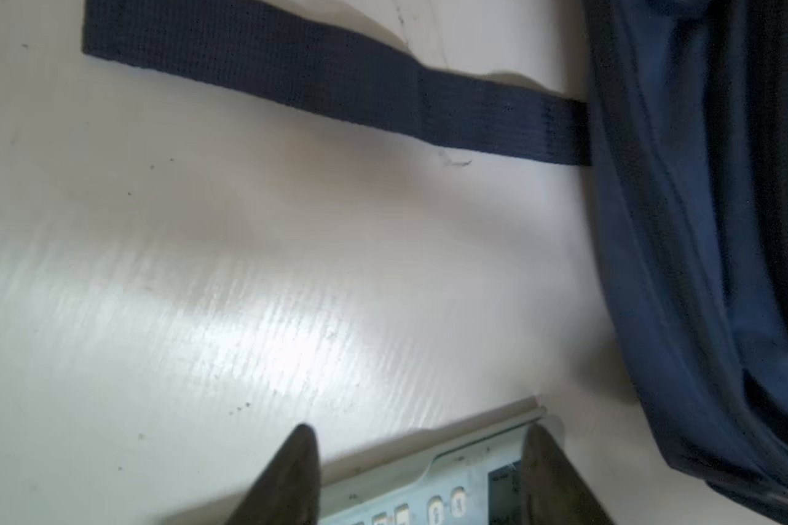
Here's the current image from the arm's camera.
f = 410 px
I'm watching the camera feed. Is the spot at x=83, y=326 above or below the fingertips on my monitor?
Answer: above
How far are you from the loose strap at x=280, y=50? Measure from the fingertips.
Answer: 10.8 cm
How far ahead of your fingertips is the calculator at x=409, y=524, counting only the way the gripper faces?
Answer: 3.7 cm
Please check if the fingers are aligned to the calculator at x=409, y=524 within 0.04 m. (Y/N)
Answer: N
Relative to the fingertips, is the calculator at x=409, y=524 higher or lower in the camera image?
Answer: lower
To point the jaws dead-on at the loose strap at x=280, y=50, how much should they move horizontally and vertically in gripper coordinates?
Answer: left by 4.2 cm and up by 7.3 cm
